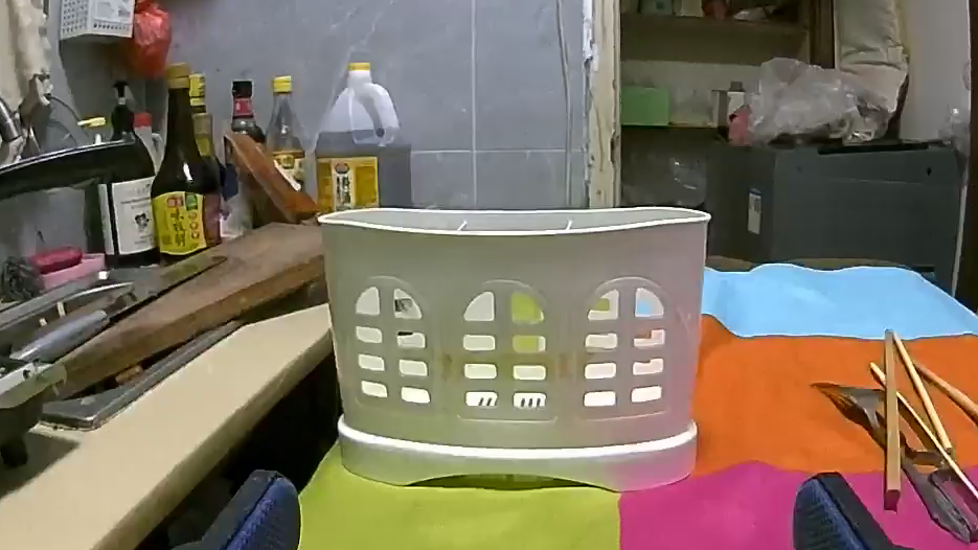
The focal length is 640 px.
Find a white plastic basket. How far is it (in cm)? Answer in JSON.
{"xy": [493, 342], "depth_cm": 28.1}
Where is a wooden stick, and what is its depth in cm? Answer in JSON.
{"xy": [893, 337], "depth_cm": 45.2}
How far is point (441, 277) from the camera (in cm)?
27.4
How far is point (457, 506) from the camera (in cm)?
28.3
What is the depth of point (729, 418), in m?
0.36
